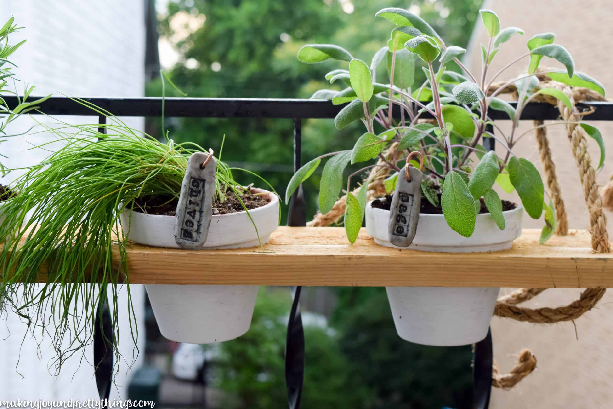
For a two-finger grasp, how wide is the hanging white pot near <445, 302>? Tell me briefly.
Close to 4.1 inches.
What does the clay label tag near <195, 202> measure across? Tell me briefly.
Close to 0.9 inches.
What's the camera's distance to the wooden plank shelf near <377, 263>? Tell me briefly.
Maybe 17.2 inches.
